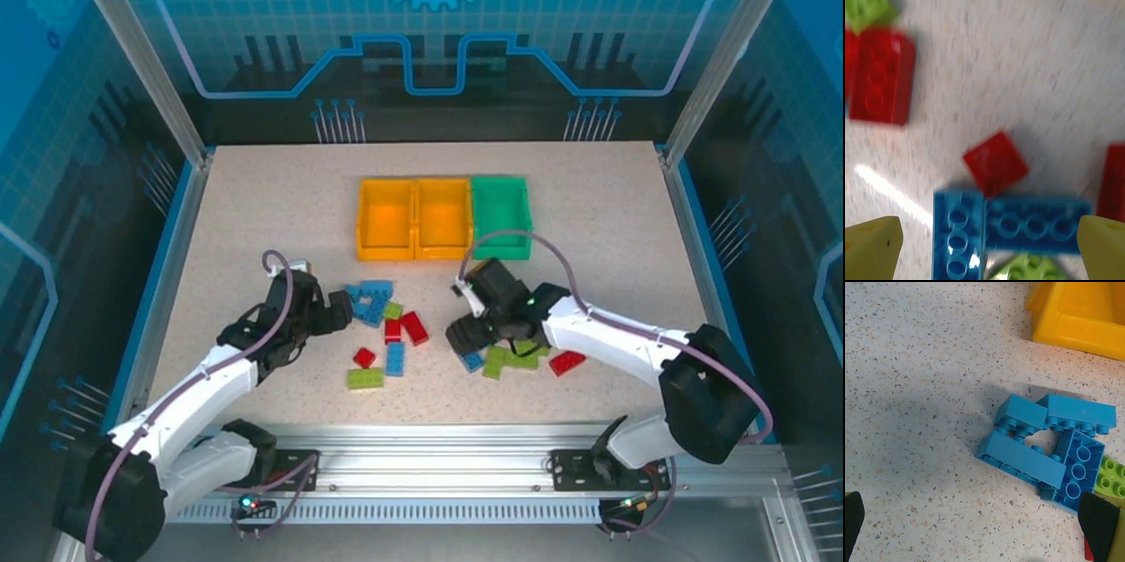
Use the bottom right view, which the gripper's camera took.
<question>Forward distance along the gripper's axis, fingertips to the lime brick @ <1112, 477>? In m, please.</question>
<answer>0.081</answer>
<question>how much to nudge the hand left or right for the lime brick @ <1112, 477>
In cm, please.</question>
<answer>right by 11.8</answer>
